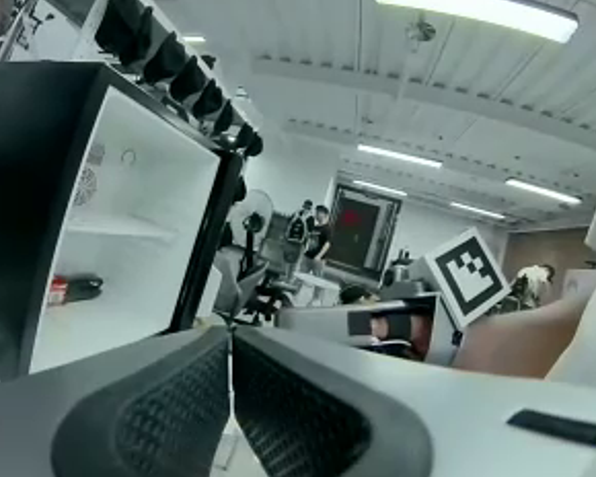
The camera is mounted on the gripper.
Q: Between the spot at pixel (x=194, y=109) and the spot at pixel (x=66, y=151), which is nearer the lens?
A: The spot at pixel (x=66, y=151).
Q: Which is farther from the spot the photo was taken from, the spot at pixel (x=91, y=35) or the spot at pixel (x=196, y=89)?
A: The spot at pixel (x=196, y=89).
Q: Of the two, the spot at pixel (x=457, y=297) and the spot at pixel (x=116, y=21), which is closest to the camera?
A: The spot at pixel (x=457, y=297).
